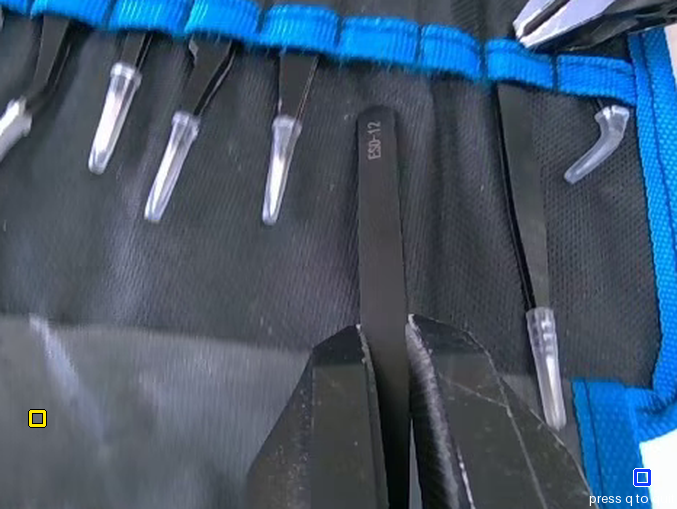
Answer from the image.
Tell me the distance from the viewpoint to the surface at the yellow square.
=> 106 millimeters
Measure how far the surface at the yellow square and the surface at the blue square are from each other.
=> 116 millimeters
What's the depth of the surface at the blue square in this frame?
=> 106 millimeters
